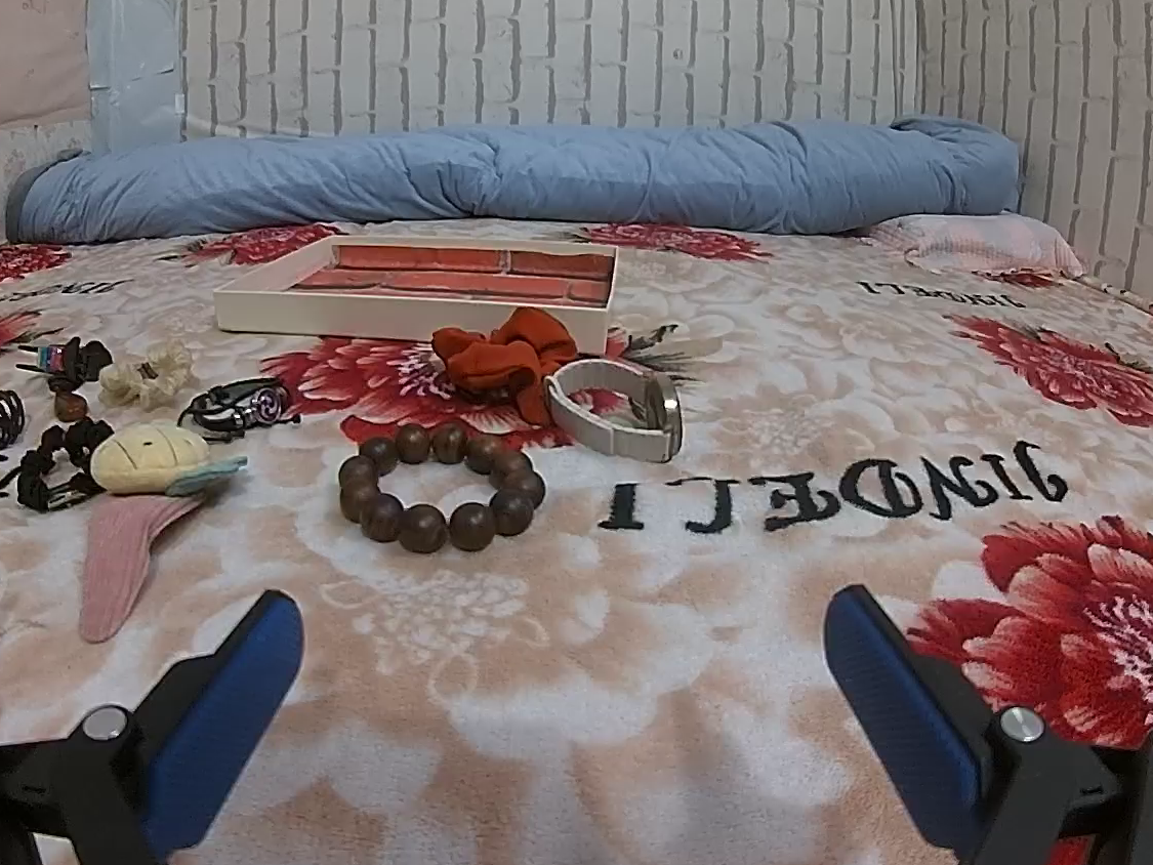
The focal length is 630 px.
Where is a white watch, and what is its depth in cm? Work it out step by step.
Position in the image: (652, 392)
Edge pixels: (547, 396), (681, 419)
Apparent size = √((681 - 547)² + (419 - 396)²) = 136 px
True size ≈ 7.3 cm
Depth = focal length × true size / apparent size = 630 × 7.3 / 136 = 33.8 cm
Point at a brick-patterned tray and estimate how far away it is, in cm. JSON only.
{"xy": [271, 294], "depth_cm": 46.0}
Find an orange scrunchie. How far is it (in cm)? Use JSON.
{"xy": [533, 345], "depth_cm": 38.1}
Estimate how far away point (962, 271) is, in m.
0.853
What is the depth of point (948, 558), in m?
0.229
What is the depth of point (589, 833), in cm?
12.6
